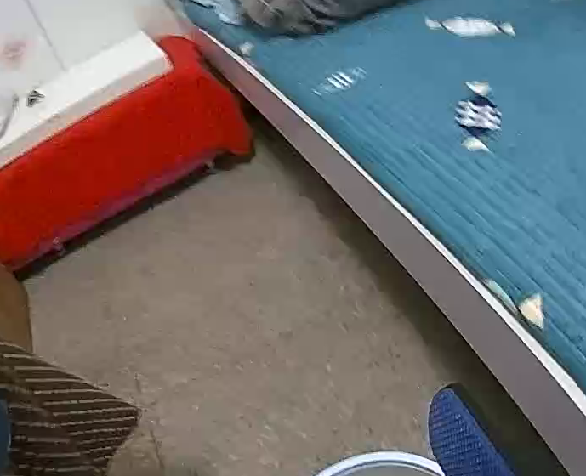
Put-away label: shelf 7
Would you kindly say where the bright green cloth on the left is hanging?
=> The bright cloth on the left is actually red, not green, and it hangs below a white surface.
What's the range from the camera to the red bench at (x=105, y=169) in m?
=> roughly 1.293 m
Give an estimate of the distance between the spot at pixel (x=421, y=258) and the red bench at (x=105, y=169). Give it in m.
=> roughly 0.927 m
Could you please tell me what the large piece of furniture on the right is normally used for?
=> Sleeping or resting
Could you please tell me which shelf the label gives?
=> Shelf 7
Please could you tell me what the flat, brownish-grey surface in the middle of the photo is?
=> It is the floor of the room.
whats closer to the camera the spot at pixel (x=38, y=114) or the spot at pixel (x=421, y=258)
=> the spot at pixel (x=421, y=258)
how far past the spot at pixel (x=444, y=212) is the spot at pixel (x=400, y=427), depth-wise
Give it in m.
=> roughly 0.255 m
